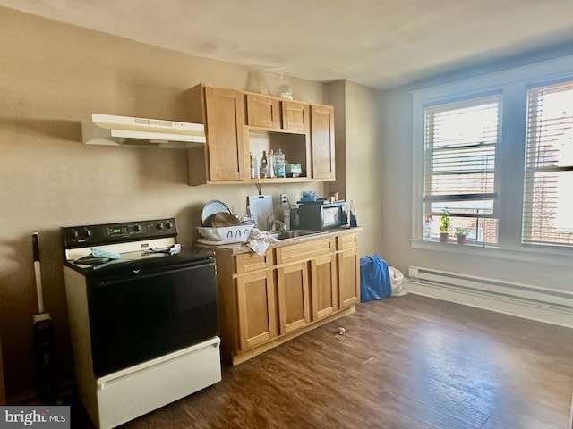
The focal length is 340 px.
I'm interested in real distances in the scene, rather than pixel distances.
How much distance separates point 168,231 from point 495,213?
10.6ft

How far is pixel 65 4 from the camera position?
202 centimetres

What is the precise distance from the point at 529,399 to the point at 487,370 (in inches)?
13.2

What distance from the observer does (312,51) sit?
2.92 m

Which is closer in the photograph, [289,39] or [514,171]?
[289,39]

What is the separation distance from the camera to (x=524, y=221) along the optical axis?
3.35 metres

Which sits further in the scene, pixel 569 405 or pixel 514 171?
pixel 514 171

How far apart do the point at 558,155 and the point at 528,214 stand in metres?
0.58

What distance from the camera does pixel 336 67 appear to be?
337 centimetres

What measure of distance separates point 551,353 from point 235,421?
2.41 m

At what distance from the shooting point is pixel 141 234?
2508mm

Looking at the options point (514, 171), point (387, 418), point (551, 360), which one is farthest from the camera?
point (514, 171)

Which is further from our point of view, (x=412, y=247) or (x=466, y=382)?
(x=412, y=247)

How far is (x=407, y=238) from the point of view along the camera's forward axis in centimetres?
424

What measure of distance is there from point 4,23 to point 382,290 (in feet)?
13.1

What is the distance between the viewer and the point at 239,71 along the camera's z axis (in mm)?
3164

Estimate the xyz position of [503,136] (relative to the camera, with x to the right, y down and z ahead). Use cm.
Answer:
(218, -78, 341)

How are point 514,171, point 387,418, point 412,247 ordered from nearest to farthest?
point 387,418 < point 514,171 < point 412,247

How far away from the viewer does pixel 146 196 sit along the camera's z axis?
8.73 feet

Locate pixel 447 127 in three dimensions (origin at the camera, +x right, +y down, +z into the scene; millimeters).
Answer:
(1817, -987, 3846)

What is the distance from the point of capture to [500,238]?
352 centimetres

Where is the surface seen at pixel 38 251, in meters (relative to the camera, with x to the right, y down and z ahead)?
(-1.57, 0.24, 2.16)

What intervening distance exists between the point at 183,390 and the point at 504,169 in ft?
11.5
